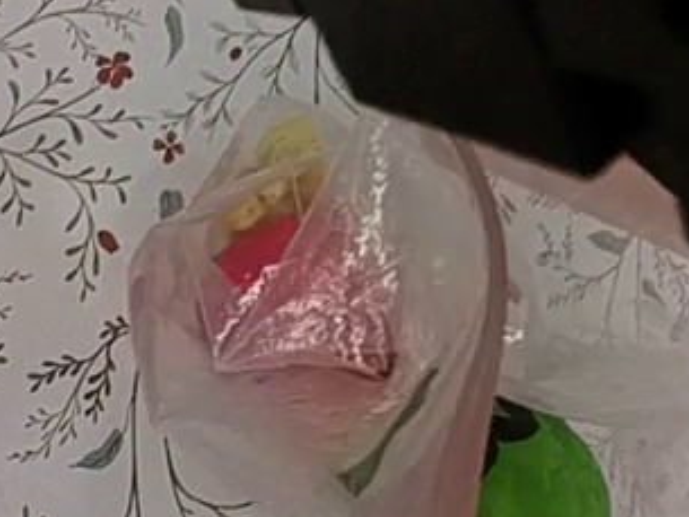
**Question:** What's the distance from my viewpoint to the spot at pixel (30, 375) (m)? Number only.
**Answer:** 0.309

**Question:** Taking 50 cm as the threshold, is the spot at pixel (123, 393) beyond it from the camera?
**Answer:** No.

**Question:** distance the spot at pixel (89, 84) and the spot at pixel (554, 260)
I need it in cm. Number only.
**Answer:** 28.5

